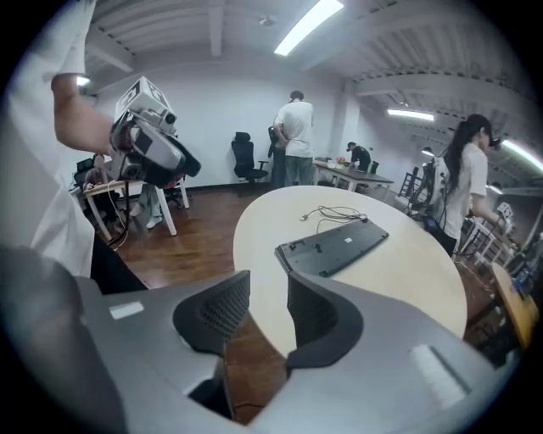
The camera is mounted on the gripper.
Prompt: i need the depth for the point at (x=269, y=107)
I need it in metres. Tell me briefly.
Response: I'd estimate 2.07 m.

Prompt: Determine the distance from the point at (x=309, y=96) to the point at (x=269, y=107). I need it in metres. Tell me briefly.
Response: Close to 1.01 m.

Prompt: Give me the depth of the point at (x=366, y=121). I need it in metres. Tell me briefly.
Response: The camera is 2.87 m from the point at (x=366, y=121).

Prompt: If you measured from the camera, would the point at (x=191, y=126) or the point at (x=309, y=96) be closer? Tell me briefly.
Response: Going with the point at (x=191, y=126).

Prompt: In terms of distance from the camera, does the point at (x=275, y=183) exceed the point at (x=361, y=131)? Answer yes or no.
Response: no

